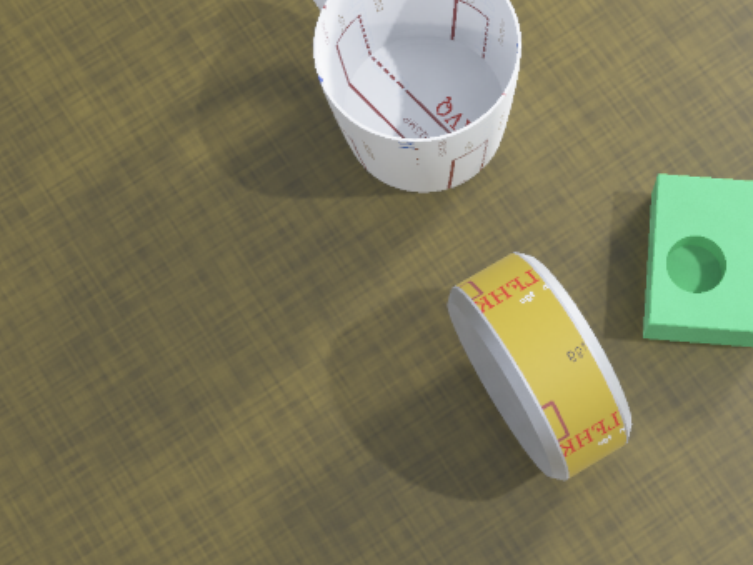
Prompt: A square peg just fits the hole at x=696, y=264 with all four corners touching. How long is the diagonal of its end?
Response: about 1.0 inches

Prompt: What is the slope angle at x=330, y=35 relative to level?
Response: about 87 deg

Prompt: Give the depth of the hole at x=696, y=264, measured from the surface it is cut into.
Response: about 0.5 inches

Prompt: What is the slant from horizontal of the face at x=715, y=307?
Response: about 0 deg

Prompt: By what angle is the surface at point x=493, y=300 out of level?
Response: about 32 deg

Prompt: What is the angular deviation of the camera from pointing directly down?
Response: about 17 deg

